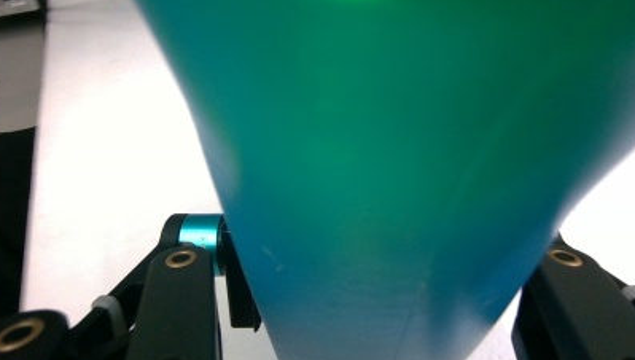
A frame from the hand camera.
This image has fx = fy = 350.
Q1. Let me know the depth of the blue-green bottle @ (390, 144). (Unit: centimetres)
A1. 4.1

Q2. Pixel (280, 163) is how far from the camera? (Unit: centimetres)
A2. 4.5

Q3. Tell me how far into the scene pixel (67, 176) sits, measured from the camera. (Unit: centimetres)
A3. 23.3

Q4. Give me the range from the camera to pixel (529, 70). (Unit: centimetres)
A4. 3.5

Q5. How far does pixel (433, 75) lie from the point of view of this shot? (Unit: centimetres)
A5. 3.6

